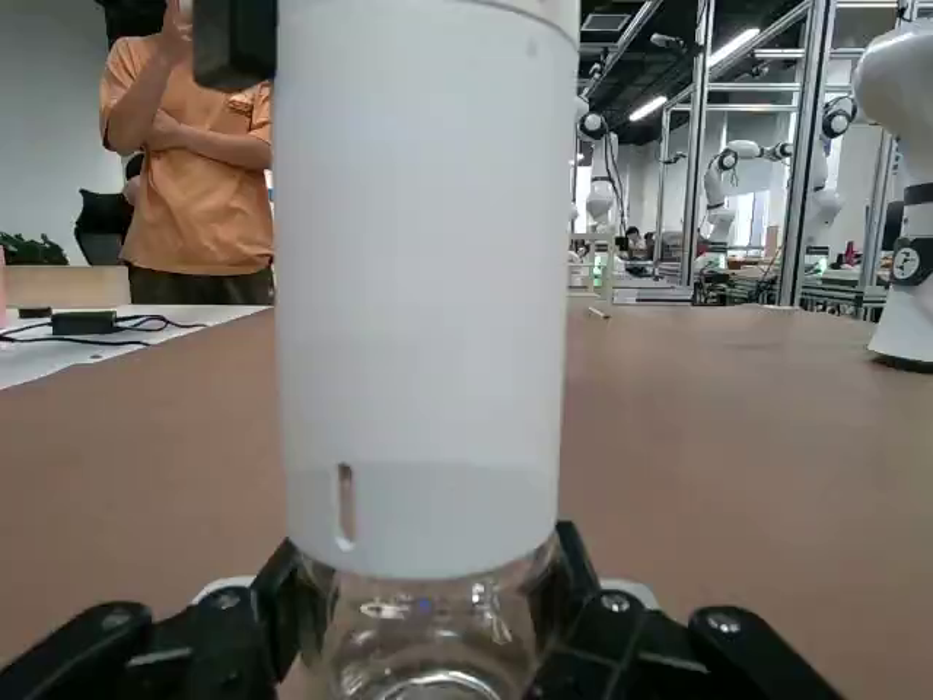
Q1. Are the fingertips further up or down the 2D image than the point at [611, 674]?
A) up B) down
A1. A

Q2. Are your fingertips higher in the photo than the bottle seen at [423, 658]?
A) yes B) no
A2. A

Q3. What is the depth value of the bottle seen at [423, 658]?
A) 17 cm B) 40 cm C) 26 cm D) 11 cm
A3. D

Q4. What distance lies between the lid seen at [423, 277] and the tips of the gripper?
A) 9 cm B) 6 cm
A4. A

